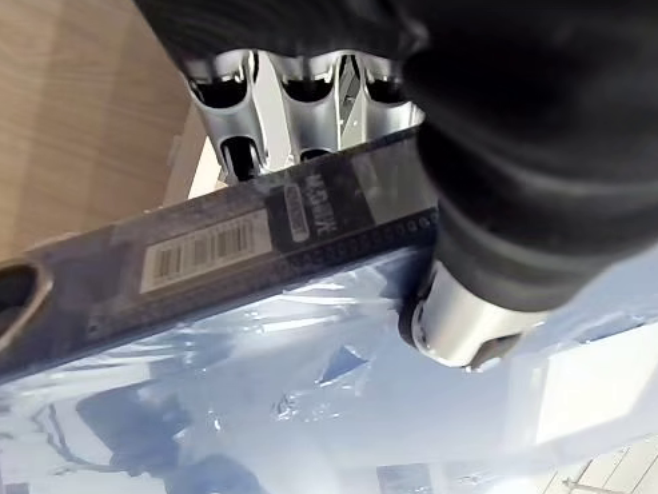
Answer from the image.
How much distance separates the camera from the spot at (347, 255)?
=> Depth: 89mm.
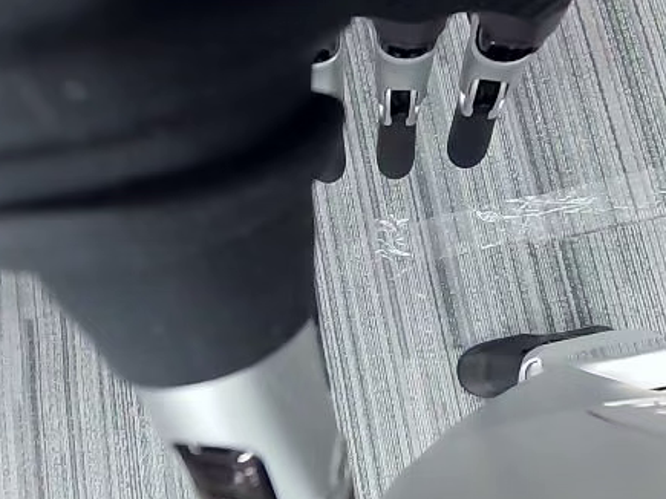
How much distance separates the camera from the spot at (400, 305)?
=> Depth: 621mm.
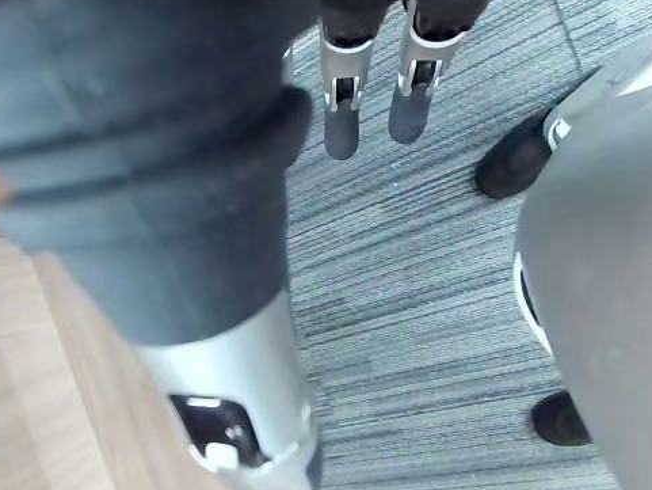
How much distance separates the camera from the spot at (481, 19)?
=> Depth: 541mm.
